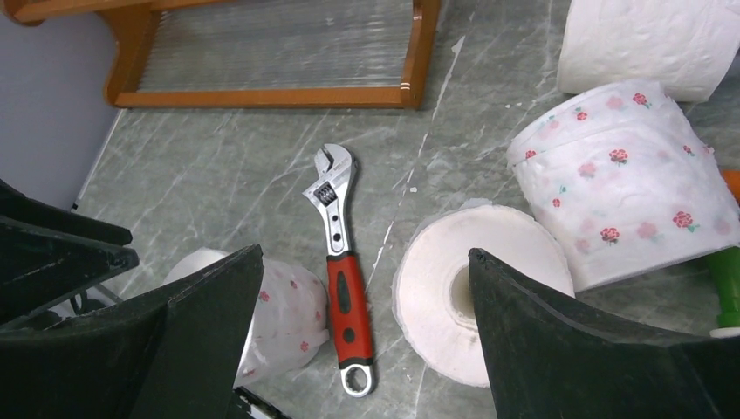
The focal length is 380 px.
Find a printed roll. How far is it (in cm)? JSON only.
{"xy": [628, 183], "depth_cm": 22.1}
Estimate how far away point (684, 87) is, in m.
0.263
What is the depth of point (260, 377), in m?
0.301
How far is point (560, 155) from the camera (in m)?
0.247
